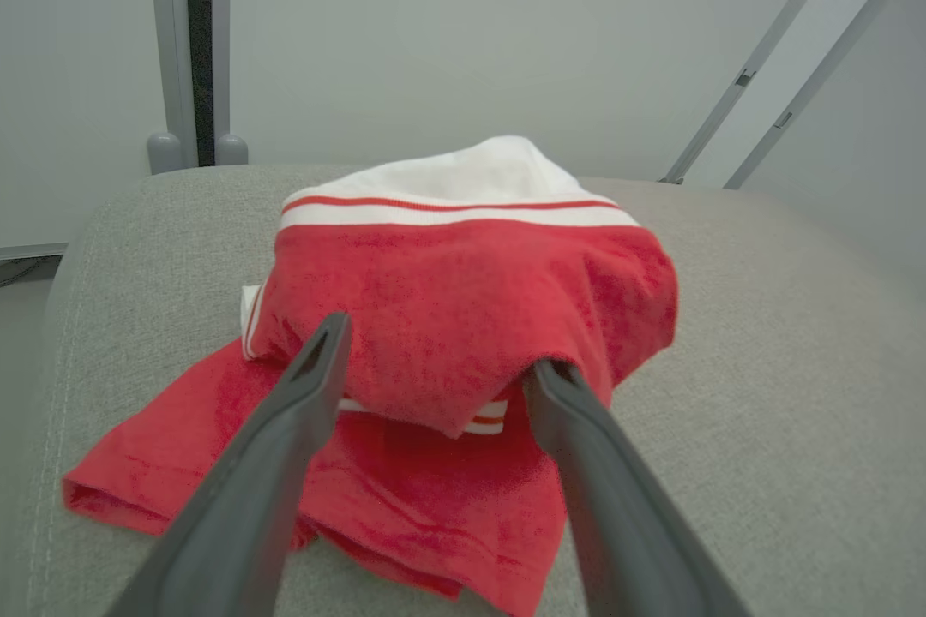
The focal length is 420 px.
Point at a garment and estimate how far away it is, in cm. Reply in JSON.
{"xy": [491, 271], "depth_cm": 11.7}
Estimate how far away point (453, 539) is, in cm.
12.8
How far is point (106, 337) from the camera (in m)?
0.196
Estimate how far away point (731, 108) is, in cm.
94.8
